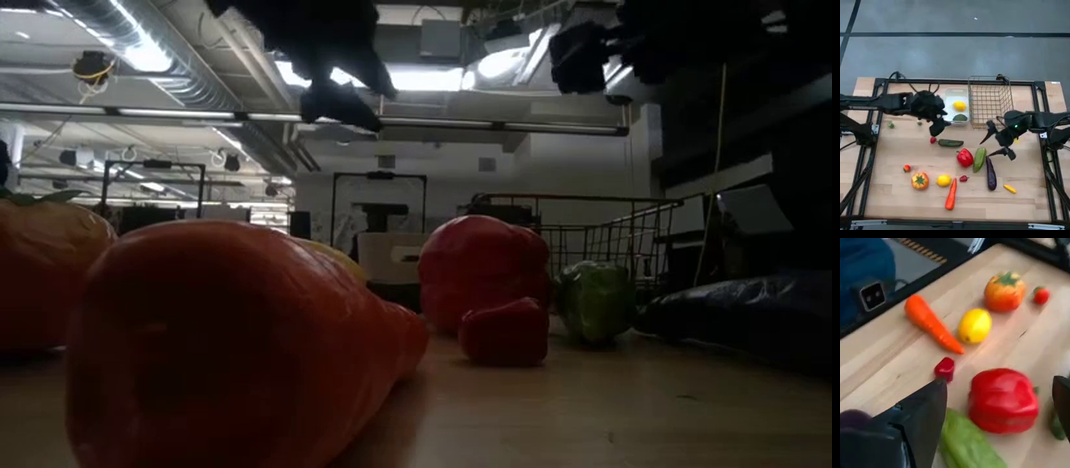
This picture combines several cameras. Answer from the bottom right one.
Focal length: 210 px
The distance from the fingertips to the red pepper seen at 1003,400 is 13 cm.
